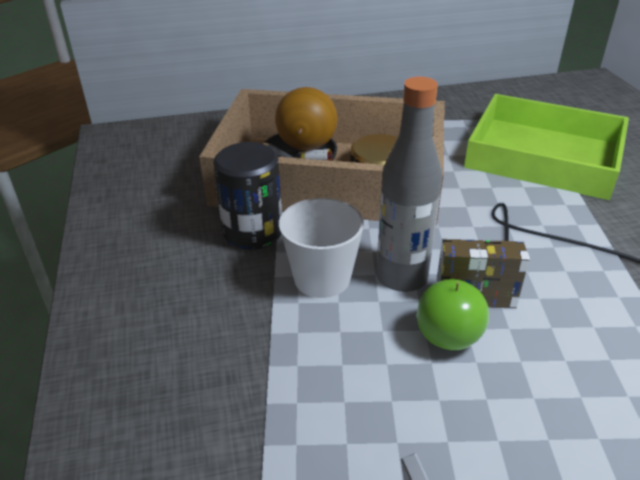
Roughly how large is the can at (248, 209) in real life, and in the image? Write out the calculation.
True span ≈ 12.5 cm
Edges: (244, 142), (251, 249)
Apparent span = √((251 - 244)² + (249 - 142)²) = 107 px
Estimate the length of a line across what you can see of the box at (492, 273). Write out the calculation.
True span ≈ 8.7 cm
Edges: (437, 271), (524, 275)
Apparent span = √((524 - 437)² + (275 - 271)²) = 87 px
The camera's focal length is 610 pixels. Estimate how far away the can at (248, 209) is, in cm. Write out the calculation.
Distance from the camera = focal length × true span / apparent span = 610 × 12.5 / 107 = 71.3 cm
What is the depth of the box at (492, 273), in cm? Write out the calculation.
Distance from the camera = focal length × true span / apparent span = 610 × 8.7 / 87 = 61.0 cm
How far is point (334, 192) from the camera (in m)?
0.764
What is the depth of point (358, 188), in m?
0.755
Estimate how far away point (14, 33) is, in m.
3.214
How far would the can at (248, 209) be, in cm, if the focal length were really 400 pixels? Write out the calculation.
Distance from the camera = focal length × true span / apparent span = 400 × 12.5 / 107 = 46.7 cm
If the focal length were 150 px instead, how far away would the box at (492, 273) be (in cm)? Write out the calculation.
Distance from the camera = focal length × true span / apparent span = 150 × 8.7 / 87 = 15.0 cm
